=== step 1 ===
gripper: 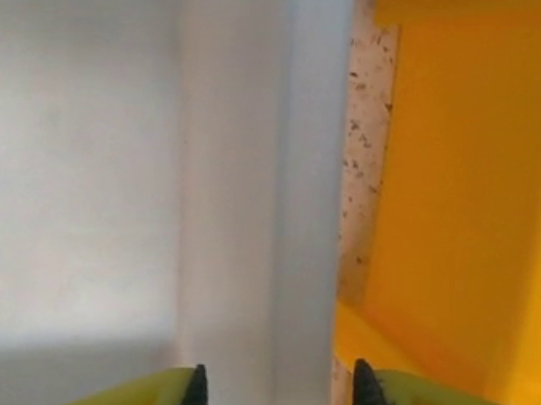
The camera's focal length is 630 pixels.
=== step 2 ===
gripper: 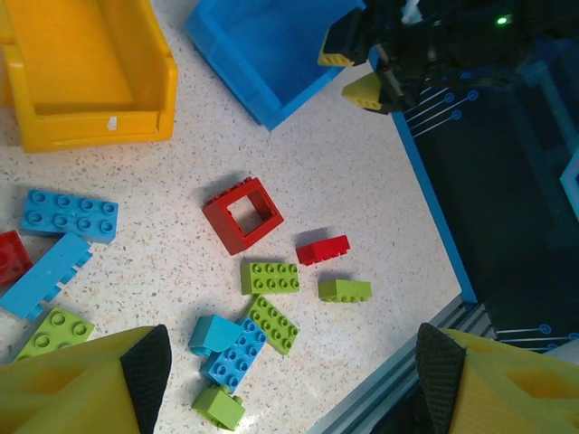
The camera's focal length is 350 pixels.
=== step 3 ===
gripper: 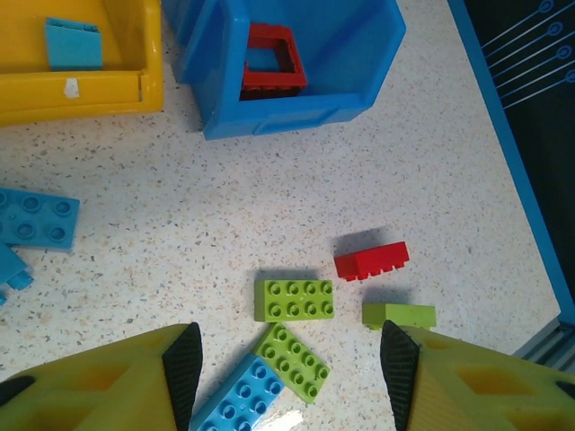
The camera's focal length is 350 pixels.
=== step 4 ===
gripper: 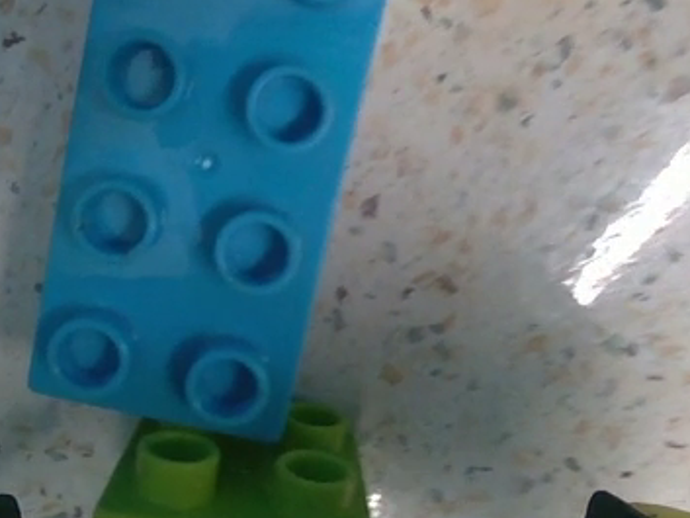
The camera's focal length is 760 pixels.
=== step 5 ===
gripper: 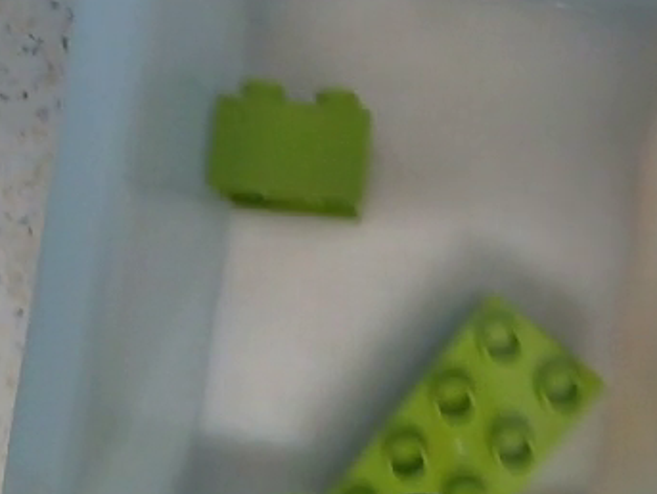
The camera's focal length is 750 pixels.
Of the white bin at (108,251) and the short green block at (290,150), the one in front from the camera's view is the white bin.
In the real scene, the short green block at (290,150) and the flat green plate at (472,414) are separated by 67 mm, point to point.
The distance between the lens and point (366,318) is 181 mm.
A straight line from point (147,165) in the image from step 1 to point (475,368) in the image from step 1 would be 90 mm long.
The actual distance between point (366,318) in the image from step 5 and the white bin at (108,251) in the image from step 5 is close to 79 mm.
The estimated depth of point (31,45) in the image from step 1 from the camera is 145 mm.
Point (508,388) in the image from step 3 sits 64 mm from the camera.
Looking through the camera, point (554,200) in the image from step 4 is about 108 mm away.
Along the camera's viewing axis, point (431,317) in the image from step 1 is 139 mm out.
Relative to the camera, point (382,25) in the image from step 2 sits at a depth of 349 mm.
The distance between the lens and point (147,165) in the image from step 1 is 158 mm.
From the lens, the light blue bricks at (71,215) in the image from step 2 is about 272 mm away.
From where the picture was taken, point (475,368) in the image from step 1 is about 117 mm away.
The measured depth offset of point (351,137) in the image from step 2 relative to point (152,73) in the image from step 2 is 265 mm.
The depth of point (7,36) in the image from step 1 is 143 mm.
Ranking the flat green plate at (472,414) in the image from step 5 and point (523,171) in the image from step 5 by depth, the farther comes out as point (523,171) in the image from step 5.
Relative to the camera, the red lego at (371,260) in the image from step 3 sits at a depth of 306 mm.
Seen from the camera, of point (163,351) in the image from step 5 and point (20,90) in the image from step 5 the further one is point (20,90) in the image from step 5.
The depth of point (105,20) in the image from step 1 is 148 mm.
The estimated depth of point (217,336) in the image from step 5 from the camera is 182 mm.
